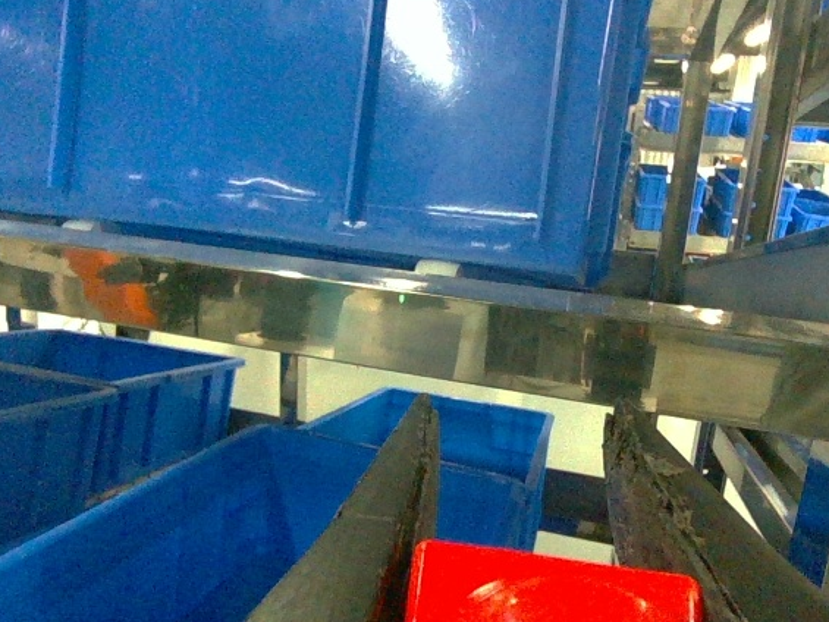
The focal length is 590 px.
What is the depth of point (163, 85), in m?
0.34
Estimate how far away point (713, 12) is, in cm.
81.6
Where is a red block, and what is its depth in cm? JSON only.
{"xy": [552, 584], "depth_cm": 5.9}
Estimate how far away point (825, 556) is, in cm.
25.2
